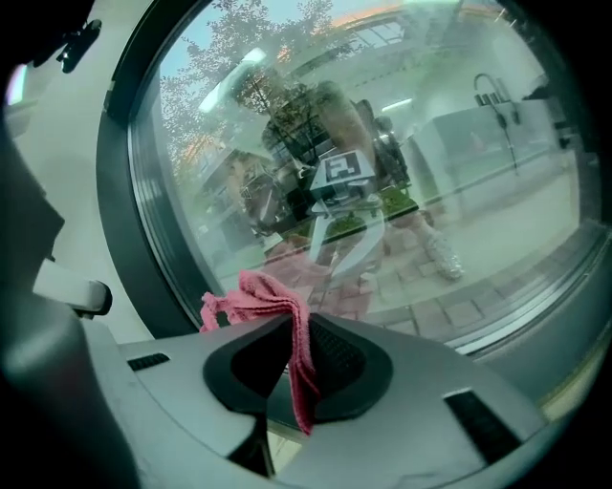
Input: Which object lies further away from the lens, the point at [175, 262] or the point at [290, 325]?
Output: the point at [175, 262]
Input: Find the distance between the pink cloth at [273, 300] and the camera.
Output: about 10.5 cm
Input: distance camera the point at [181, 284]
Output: about 28.2 cm
